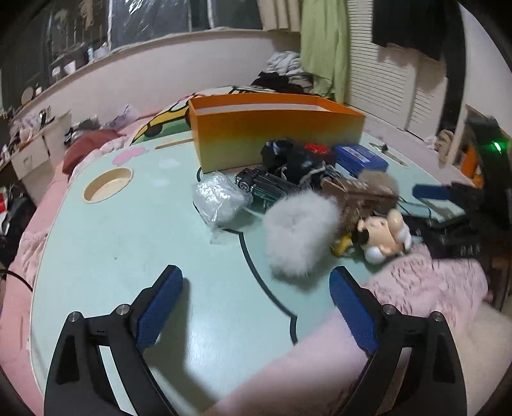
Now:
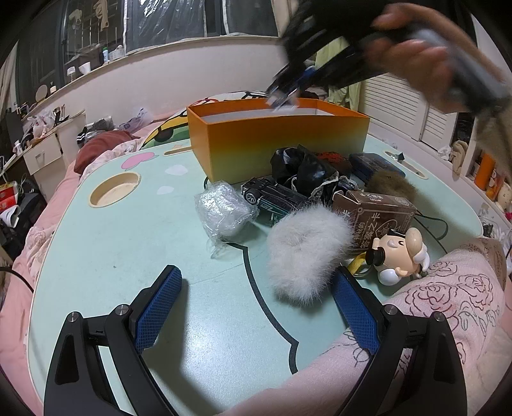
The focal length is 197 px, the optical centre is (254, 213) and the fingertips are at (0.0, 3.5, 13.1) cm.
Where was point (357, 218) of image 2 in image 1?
[343, 203]
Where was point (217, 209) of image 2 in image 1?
[214, 197]
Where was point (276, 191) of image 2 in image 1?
[267, 180]
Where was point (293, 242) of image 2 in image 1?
[286, 224]
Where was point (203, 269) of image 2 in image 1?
[202, 255]
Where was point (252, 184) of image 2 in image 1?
[245, 174]
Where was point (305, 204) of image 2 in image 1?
[295, 190]
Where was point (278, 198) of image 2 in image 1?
[270, 186]
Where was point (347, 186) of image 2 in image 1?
[333, 174]
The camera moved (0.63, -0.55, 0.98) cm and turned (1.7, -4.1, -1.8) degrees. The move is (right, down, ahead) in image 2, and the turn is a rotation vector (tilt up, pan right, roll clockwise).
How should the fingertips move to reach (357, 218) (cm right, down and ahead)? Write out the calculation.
Same point in image 1: (343, 203)
Lens distortion: too large to triangulate
Depth: about 11.1 cm
Right of the camera: about 6.4 cm
Down from the camera: about 0.3 cm
From the fingertips = (right, down, depth) - fingertips = (6.4, 0.3, 11.1) - (0.0, 3.5, 13.1) = (6.4, -3.2, -2.0) cm
Would closing now pinch that exact spot? no
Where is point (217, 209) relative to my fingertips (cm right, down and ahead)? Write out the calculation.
Same point in image 1: (214, 197)
Lens distortion: small
Corrected for the turn = (214, 197) rotated by (-1.7, 4.1, 1.8) degrees = (229, 202)
Shift in x = 229 - 217 = 12 px
Pixels from centre = 229 - 254 = -25 px
Depth = (focal length * move right - pixels from centre * move ahead) / shift = (197 * 0.63 - (-25) * 0.98) / 12 = (124.11 - (-24.5)) / 12 = 148.61 / 12 = 12.4 cm
Right of the camera = (x - centre x) * depth / focal length = (217 - 254) * 12.4 / 197 = -2.3 cm
Down from the camera = (y - centre y) * depth / focal length = (209 - 213) * 12.4 / 197 = -0.3 cm
From the fingertips = (right, down, depth) - fingertips = (-2.3, -0.3, 12.4) - (0.0, 3.5, 13.1) = (-2.3, -3.8, -0.7) cm
Would closing now pinch that exact spot? no
